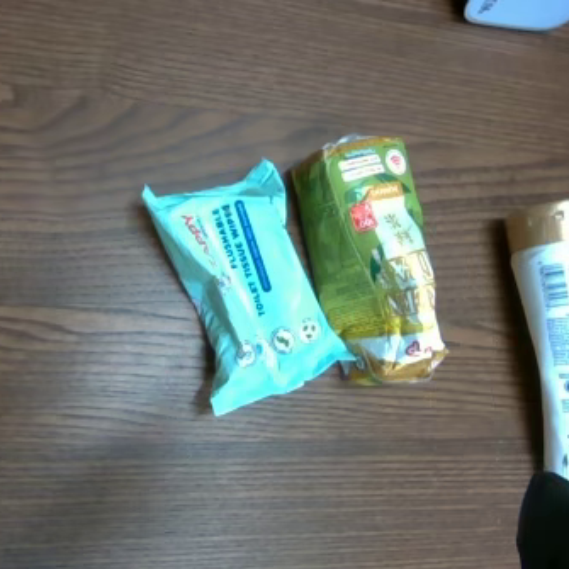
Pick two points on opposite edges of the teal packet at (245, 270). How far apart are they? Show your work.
Real size ≈ 11.4 cm
Edge pixels: (217, 186), (285, 391)
Size in the image = √((285 − 217)² + (391 − 186)²) = 216 px
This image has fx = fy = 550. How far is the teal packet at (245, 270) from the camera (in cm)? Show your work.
Depth = focal length × real size / size in the image = 550 × 11.4 / 216 = 29.0 cm
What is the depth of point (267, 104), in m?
0.337
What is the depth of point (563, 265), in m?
0.324
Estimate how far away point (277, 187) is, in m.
0.306
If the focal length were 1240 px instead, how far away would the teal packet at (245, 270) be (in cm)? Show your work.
Depth = focal length × real size / size in the image = 1240 × 11.4 / 216 = 65.4 cm
